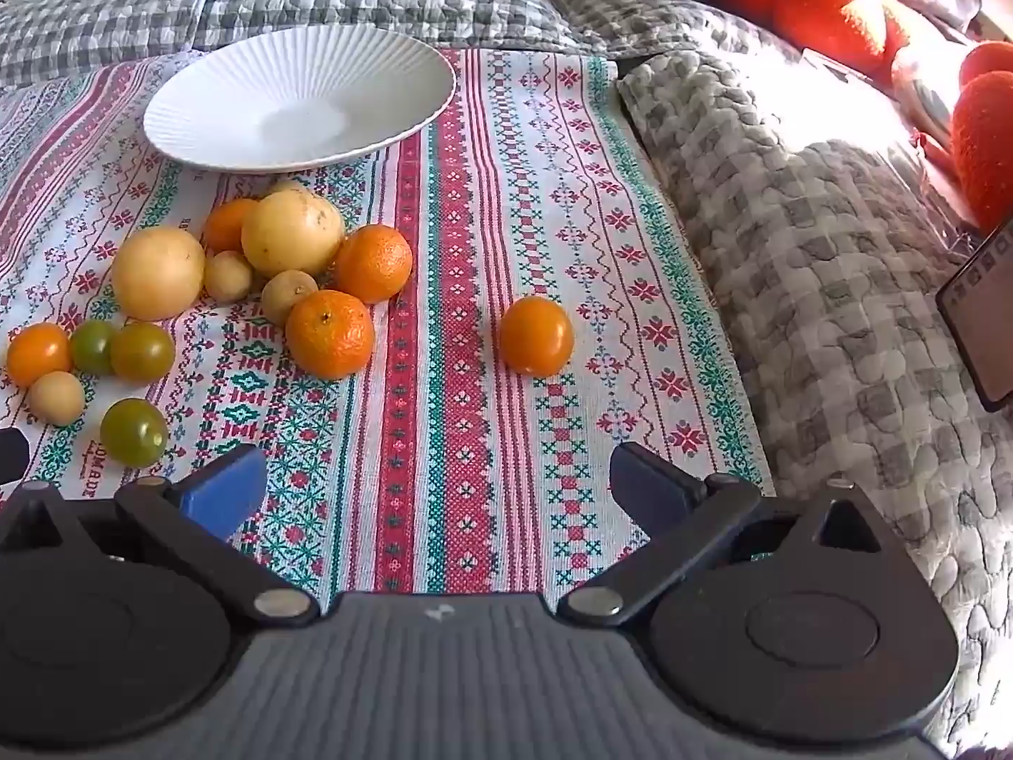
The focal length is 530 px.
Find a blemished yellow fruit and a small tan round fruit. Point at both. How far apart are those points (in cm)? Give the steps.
Blemished yellow fruit: at (158, 266), depth ~ 22.6 cm
Small tan round fruit: at (285, 288), depth ~ 23.2 cm
Offset in the image plane ~ 6.5 cm
Depth offset = 23.2 - 22.6 = 0.6 cm
Straight-line distance = sqrt(offset in the image plane**2 + depth offset**2) = sqrt(6.5**2 + 0.6**2) = 6.5 cm
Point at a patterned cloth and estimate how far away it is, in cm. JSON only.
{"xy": [435, 471], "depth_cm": 20.2}
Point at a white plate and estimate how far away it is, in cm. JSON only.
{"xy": [300, 98], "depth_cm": 36.7}
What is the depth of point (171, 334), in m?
0.235
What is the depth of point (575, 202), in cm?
30.5
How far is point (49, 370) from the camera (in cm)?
20.4
